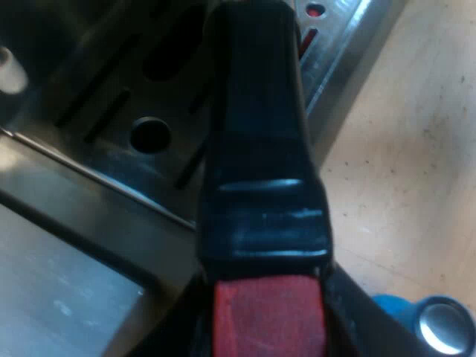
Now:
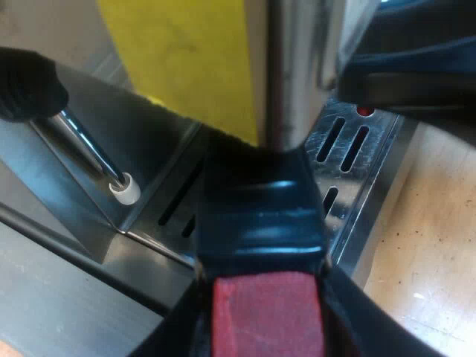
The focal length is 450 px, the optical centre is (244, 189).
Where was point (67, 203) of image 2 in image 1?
out of view
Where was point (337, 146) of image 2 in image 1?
hidden
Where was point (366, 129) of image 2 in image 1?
[315, 30]
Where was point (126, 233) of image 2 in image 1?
[15, 135]
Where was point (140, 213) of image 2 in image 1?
[33, 112]
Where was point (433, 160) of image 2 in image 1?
[390, 87]
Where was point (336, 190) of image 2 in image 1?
hidden
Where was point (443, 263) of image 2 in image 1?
[394, 196]
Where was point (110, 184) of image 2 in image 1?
out of view
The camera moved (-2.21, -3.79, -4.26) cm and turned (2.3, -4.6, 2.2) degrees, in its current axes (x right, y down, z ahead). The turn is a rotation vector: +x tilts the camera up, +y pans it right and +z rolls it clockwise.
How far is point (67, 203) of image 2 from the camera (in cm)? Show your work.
In image 1: out of view, so can't triangulate
Depth by eye ≈ 22.2 cm
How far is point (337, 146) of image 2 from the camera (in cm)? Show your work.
In image 1: hidden, so can't triangulate
Depth by eye ≈ 27.9 cm
